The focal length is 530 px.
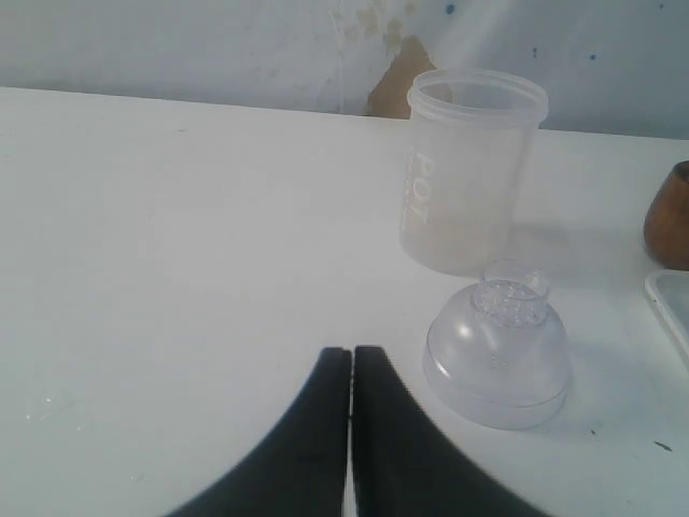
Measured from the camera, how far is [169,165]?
562mm

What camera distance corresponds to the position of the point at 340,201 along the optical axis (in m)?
0.52

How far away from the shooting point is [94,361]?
1.105 feet

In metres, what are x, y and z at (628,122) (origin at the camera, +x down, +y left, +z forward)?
(-0.152, -0.384, 0.721)

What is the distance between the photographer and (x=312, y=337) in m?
0.36

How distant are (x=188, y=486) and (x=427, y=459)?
240 millimetres

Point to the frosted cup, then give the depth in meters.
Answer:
(473,172), 0.374 meters

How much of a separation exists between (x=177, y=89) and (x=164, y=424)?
558 mm

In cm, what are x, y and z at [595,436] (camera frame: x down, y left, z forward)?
(11.6, -14.6, 30.9)

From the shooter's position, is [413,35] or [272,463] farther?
[413,35]

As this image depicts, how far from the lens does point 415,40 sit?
68.4cm

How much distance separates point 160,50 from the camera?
71.7 cm

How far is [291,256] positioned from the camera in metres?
0.44

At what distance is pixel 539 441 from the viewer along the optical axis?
0.999 feet

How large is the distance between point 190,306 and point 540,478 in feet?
0.82

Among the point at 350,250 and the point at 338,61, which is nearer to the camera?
the point at 350,250

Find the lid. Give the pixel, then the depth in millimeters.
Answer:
(497, 357), 299 millimeters

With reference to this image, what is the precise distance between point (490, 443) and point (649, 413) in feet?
0.34

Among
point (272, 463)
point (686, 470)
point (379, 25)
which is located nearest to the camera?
point (272, 463)
